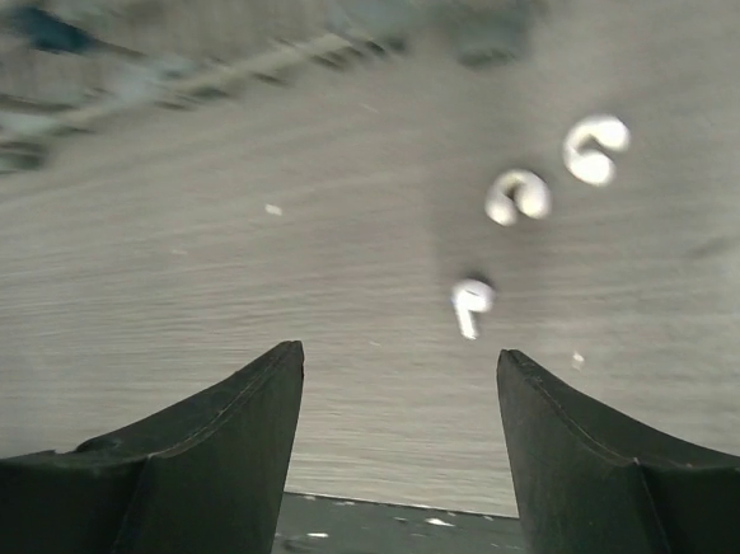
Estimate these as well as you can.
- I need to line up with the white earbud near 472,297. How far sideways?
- right by 3.4 cm
